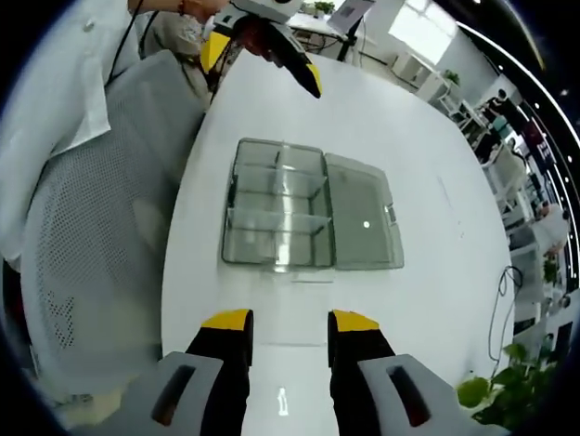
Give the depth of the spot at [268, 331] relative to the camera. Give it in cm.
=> 19.6 cm
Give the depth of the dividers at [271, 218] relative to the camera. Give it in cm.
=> 22.0 cm
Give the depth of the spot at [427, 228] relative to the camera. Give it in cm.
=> 31.8 cm
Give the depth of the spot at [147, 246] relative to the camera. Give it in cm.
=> 20.0 cm
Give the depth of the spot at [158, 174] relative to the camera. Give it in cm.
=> 23.0 cm
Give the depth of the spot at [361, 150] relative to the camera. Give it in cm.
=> 35.4 cm
